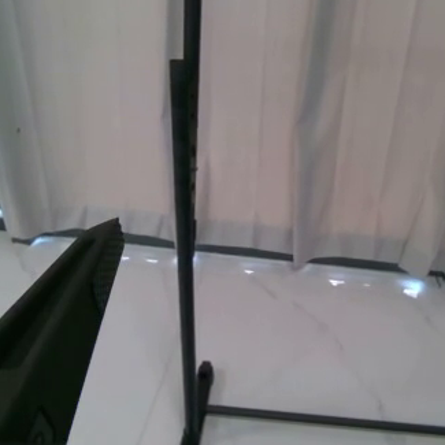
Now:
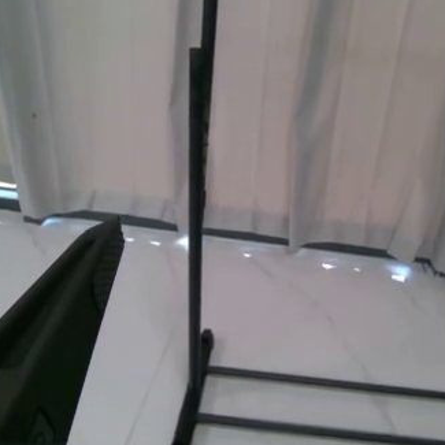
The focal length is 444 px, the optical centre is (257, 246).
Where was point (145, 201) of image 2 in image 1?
[140, 217]
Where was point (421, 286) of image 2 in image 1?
[435, 303]
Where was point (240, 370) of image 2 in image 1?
[242, 409]
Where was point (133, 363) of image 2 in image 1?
[125, 403]
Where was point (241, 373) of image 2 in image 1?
[243, 411]
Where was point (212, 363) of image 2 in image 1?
[212, 402]
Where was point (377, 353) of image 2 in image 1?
[392, 383]
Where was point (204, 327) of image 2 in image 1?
[201, 360]
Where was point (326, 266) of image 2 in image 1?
[333, 282]
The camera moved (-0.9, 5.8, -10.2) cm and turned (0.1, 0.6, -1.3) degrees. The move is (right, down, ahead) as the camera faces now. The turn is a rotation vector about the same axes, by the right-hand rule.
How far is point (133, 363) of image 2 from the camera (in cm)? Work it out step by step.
In image 1: (125, 403)
Lens distortion: small
Without the rotation = (125, 403) rotated by (-0.1, -0.6, 1.3) degrees = (116, 401)
Shift in y = 401 − 363 = 38 px
Pixels from centre = 401 − 246 = 155 px
Depth = (focal length × move down − pixels from centre × move ahead) / shift = (444 × 5.8 − 155 × (-10.2)) / 38 = (2575.2 − (-1581)) / 38 = 4156.2 / 38 = 109.4 cm
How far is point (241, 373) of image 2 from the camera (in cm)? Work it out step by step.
In image 1: (243, 411)
Lens distortion: small
Without the rotation = (243, 411) rotated by (-0.1, -0.6, 1.3) degrees = (235, 412)
Shift in y = 412 − 373 = 39 px
Pixels from centre = 412 − 246 = 166 px
Depth = (focal length × move down − pixels from centre × move ahead) / shift = (444 × 5.8 − 166 × (-10.2)) / 39 = (2575.2 − (-1693.2)) / 39 = 4268.4 / 39 = 109.4 cm
